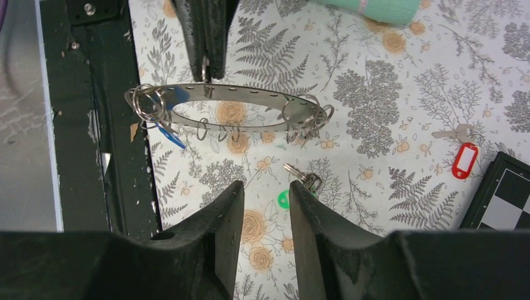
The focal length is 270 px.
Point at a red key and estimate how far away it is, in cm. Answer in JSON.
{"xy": [464, 159], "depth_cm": 33.9}
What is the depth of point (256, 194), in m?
0.34
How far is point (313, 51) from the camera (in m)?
0.36
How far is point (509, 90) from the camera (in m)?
0.35
